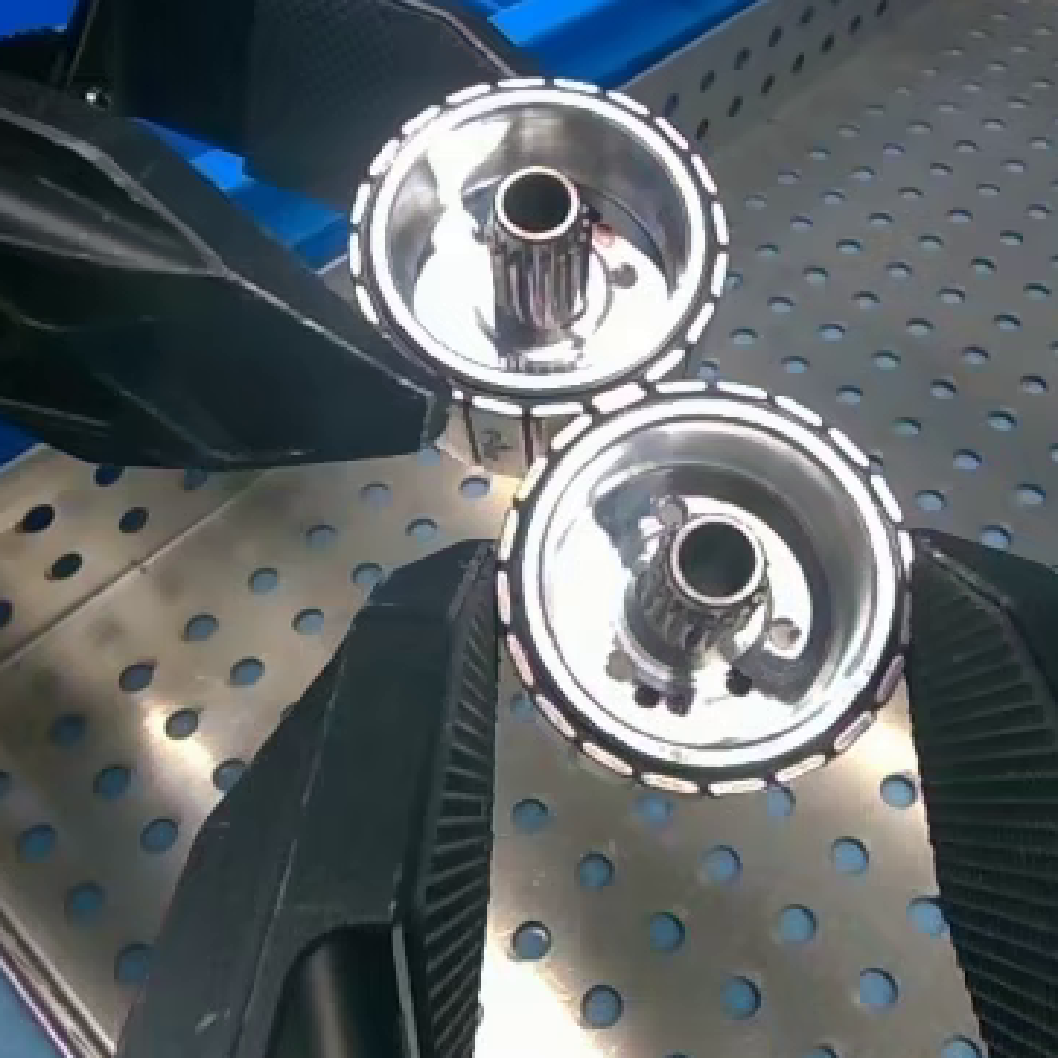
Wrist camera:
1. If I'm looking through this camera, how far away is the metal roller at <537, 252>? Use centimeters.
10.2
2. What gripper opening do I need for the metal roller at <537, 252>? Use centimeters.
3.4
